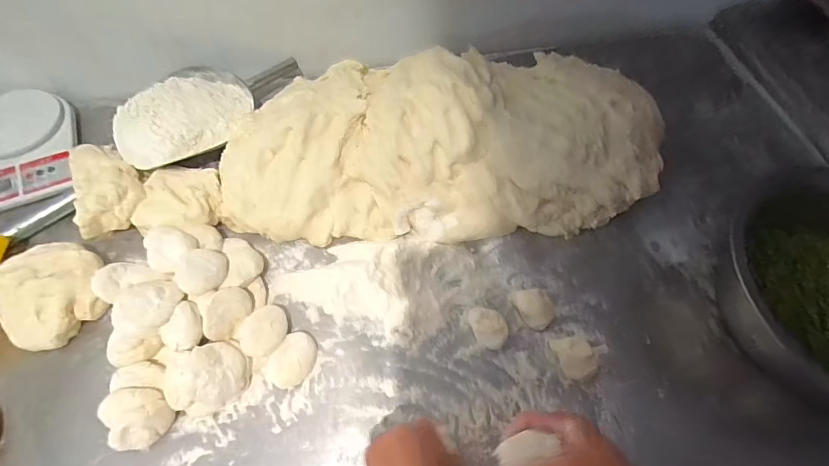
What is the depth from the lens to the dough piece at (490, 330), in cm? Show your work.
Edges: (488, 308), (488, 348)
Real span parallel to the image plane ≈ 5.3 cm
Span in the image = 348 - 308 = 40 px
Focal length ≈ 400 px
Depth = focal length * real span / span in the image = 400 * 5.3 / 40 = 53.0 cm
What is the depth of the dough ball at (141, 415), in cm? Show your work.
Edges: (97, 415), (176, 415)
Real span parallel to the image plane ≈ 8.9 cm
Span in the image = 176 - 97 = 79 px
Depth = focal length * real span / span in the image = 400 * 8.9 / 79 = 45.1 cm
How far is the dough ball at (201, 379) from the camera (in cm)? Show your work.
Edges: (164, 379), (250, 379)
Real span parallel to the image plane ≈ 10.1 cm
Span in the image = 250 - 164 = 86 px
Depth = focal length * real span / span in the image = 400 * 10.1 / 86 = 47.0 cm
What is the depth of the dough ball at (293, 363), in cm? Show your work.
Edges: (313, 337), (273, 384)
Real span parallel to the image plane ≈ 7.7 cm
Span in the image = sqrt((313 - 273)^2 + (384 - 337)^2) = 62 px
Depth = focal length * real span / span in the image = 400 * 7.7 / 62 = 49.7 cm
